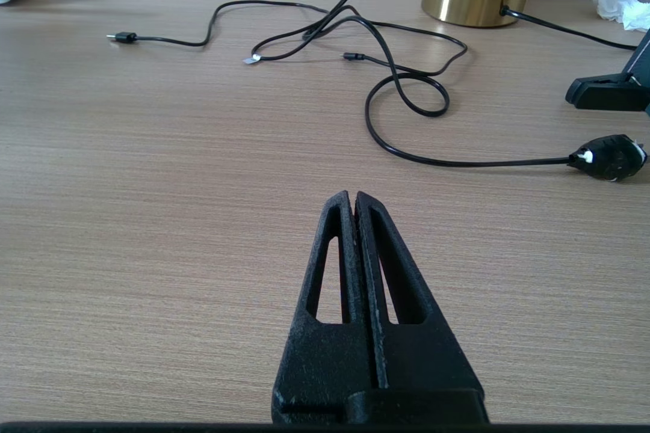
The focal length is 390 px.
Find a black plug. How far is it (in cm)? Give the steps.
Position in the image: (611, 157)
Opposite edges: (603, 137), (617, 180)
Size in the image = √((617 - 603)² + (180 - 137)²) = 45 px
Physical size ≈ 3.2 cm
Distance from the camera = focal length · physical size / size in the image = 390 · 3.2 / 45 = 27.7 cm
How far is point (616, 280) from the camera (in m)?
0.221
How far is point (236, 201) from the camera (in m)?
0.260
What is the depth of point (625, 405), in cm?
17.7
